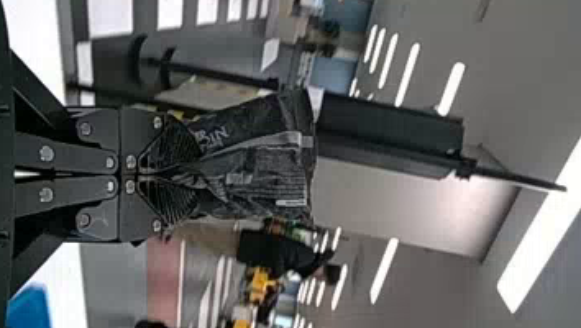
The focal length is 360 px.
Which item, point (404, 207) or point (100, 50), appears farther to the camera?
point (404, 207)

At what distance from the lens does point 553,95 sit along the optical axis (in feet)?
7.61

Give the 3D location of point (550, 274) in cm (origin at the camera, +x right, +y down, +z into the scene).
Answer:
(152.2, 64.9, 195.2)

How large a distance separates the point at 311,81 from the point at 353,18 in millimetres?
2478

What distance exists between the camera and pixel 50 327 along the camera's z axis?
0.54 meters

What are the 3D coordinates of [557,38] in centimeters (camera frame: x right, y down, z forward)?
(190.6, -90.1, 242.7)

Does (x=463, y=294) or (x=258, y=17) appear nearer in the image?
(x=463, y=294)

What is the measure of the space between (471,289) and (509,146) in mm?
1186

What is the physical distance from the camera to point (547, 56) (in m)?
2.49

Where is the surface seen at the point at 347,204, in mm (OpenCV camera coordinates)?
(428, 303, 2640)

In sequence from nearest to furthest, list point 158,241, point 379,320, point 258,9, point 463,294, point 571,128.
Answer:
point 571,128
point 463,294
point 158,241
point 379,320
point 258,9

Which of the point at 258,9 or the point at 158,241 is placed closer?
the point at 158,241

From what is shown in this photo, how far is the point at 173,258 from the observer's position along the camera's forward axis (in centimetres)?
395.2

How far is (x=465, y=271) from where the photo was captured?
2.91 m

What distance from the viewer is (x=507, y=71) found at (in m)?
3.01

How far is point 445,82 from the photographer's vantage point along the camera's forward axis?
14.641 ft

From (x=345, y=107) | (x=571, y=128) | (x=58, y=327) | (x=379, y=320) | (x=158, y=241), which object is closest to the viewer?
(x=58, y=327)

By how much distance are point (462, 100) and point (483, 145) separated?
867mm

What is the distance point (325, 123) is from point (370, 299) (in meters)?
4.15

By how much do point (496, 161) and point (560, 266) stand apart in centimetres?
111.0

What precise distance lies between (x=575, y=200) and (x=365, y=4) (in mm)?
11030

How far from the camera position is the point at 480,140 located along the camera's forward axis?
3.22 meters

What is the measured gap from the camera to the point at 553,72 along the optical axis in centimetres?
236.4
